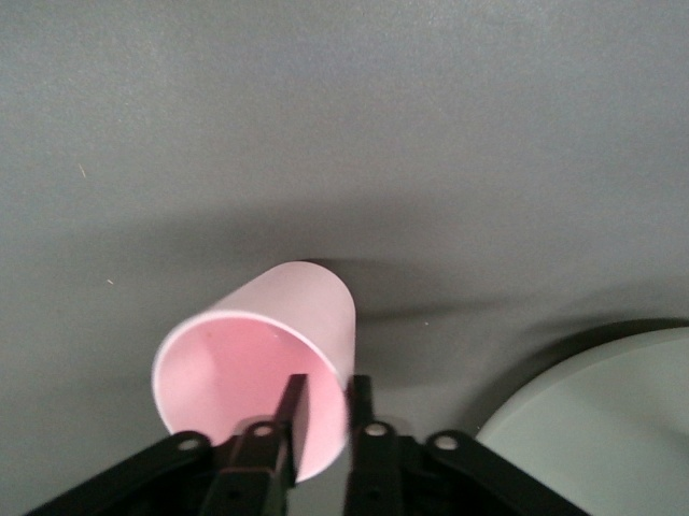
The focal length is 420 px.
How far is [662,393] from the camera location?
0.166m

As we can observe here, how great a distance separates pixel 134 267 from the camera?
0.745 ft

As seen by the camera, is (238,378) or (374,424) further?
(238,378)

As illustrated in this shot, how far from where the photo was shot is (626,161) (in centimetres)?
19.6

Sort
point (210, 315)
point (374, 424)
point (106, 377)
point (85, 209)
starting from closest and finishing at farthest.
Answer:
point (374, 424)
point (210, 315)
point (85, 209)
point (106, 377)

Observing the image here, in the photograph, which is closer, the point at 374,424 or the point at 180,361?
the point at 374,424

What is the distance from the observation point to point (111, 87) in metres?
0.197

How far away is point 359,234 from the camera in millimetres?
214

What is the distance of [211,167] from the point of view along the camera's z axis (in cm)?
20.7

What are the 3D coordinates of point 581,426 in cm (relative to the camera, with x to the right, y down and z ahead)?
(10.1, 7.2, 17.7)

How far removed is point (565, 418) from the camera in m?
0.185

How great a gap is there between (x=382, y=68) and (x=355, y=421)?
5.92 inches

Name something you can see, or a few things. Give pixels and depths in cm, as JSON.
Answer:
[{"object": "cup", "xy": [269, 344], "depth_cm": 21.3}]

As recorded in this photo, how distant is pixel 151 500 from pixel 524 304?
191mm

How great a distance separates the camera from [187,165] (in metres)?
0.207

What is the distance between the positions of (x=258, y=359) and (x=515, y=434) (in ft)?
0.427

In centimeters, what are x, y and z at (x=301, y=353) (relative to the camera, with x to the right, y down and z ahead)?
(-2.4, 5.0, 22.2)

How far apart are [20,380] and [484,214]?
29.2cm
